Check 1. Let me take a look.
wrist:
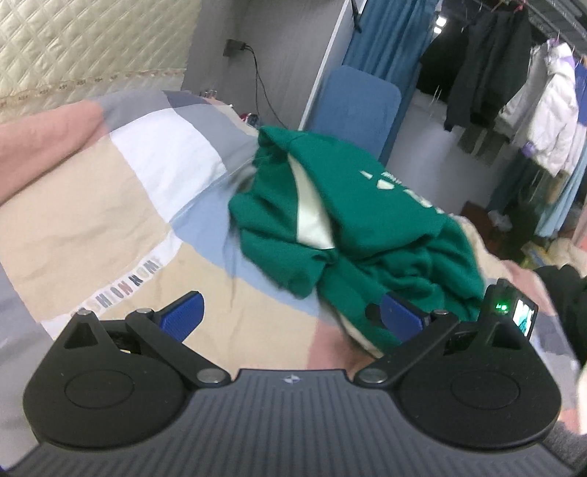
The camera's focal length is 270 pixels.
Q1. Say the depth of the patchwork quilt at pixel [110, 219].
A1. about 11.9 inches

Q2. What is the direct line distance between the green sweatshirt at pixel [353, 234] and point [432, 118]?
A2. about 85.6 inches

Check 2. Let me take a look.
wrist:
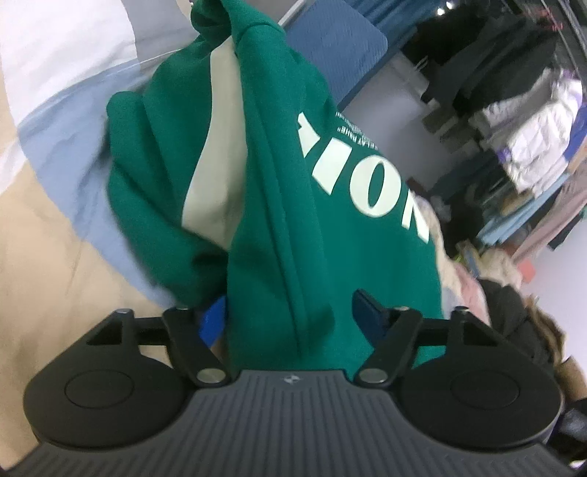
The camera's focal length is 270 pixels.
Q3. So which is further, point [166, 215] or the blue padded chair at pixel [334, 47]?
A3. the blue padded chair at pixel [334, 47]

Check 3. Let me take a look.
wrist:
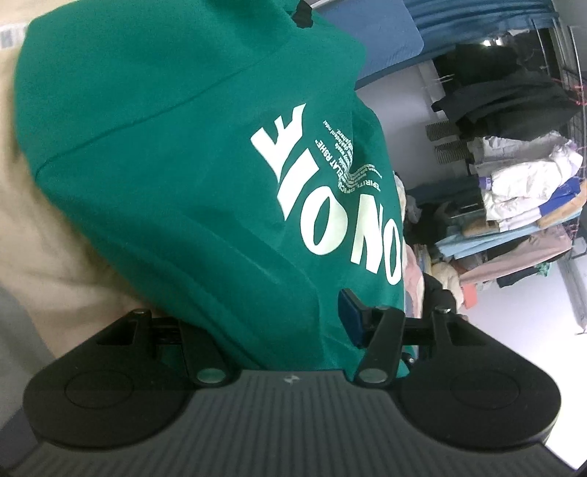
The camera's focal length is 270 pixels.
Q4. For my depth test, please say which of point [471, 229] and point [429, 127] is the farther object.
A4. point [429, 127]

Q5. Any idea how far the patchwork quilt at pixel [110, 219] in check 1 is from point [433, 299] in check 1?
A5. about 18.9 inches

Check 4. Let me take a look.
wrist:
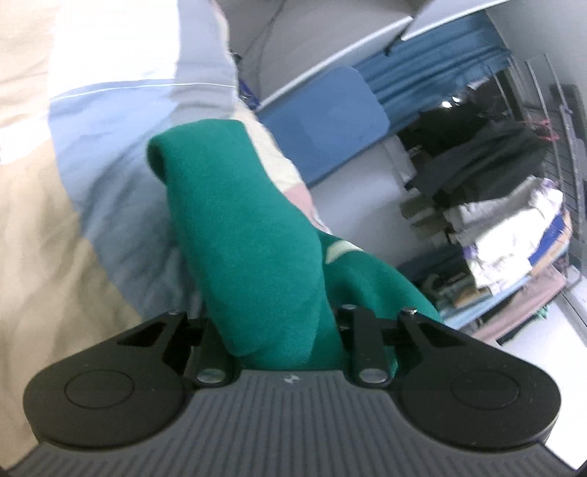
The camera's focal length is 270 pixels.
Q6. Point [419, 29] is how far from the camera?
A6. about 43.9 inches

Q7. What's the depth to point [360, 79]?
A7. about 42.2 inches

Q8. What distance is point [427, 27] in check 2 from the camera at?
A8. about 46.0 inches

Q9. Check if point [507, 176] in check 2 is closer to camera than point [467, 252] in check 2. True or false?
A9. true

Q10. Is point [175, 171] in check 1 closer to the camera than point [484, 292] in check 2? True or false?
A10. true

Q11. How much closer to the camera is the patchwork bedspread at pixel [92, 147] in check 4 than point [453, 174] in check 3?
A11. 82.2 inches

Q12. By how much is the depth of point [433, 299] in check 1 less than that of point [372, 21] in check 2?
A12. 41.4 inches

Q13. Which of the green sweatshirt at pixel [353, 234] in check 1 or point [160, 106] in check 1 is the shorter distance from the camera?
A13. the green sweatshirt at pixel [353, 234] in check 1

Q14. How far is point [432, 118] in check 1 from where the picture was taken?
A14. about 77.5 inches

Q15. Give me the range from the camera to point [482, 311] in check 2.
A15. about 25.8 inches

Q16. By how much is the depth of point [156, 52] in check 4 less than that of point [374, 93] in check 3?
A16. 70.6 inches

